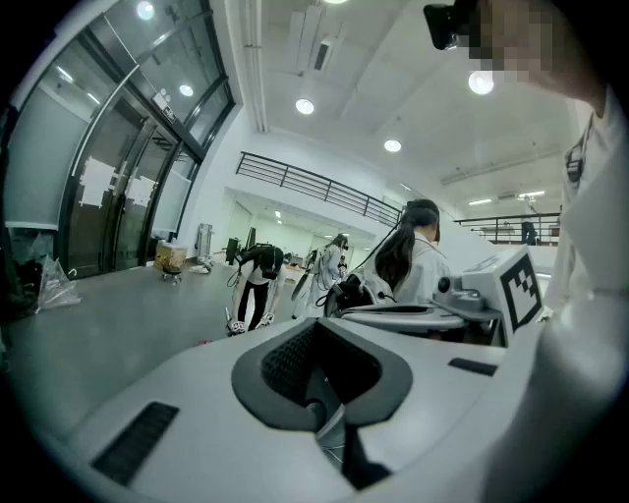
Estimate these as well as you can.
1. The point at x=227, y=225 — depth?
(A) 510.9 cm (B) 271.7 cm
A
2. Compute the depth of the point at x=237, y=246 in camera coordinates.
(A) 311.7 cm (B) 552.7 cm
B
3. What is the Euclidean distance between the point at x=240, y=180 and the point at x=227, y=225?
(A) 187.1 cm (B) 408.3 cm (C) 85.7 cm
A
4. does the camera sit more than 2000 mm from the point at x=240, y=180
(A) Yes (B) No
A
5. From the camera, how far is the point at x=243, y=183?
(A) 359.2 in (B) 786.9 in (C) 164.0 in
C
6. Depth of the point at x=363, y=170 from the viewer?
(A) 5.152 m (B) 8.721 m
A
